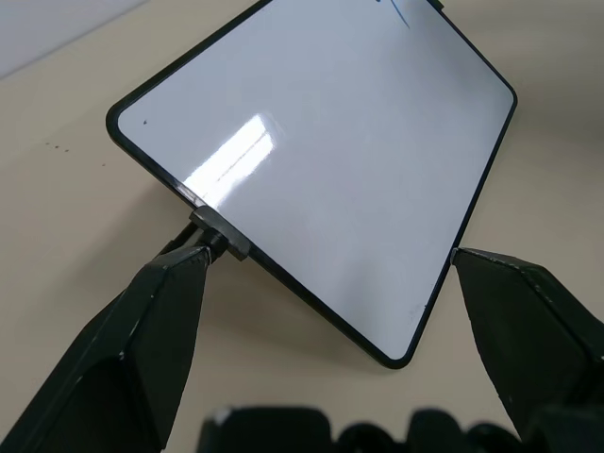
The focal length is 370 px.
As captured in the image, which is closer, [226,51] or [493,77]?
[226,51]

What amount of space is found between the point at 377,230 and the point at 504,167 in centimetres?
14.2

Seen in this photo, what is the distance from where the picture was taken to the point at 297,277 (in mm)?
189

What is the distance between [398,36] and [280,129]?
138mm

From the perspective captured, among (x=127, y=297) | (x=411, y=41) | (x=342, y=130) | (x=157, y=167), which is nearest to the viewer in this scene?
(x=127, y=297)

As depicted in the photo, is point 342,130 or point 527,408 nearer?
point 527,408

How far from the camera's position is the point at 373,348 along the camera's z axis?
7.78 inches

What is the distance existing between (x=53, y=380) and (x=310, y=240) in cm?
14.7

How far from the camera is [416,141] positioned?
25.2cm

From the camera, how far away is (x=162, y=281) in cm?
7.2

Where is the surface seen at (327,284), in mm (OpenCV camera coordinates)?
(13, 29, 195)

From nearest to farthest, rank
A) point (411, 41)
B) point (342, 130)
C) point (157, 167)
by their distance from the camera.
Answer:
point (157, 167) → point (342, 130) → point (411, 41)

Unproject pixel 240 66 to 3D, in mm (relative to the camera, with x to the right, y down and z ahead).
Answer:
(-35, -89, 202)

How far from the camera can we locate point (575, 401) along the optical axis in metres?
0.062

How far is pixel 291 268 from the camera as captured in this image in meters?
0.188

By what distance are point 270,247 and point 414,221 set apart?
0.324ft

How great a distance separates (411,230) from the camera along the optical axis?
0.229 m

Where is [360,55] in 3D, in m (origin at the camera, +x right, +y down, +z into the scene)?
(0.038, -0.117, 0.248)

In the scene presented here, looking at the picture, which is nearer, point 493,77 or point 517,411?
point 517,411

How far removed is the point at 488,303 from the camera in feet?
0.283

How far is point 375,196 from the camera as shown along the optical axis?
0.224 meters

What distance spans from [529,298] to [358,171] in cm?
15.9

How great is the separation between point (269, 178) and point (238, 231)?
0.035m
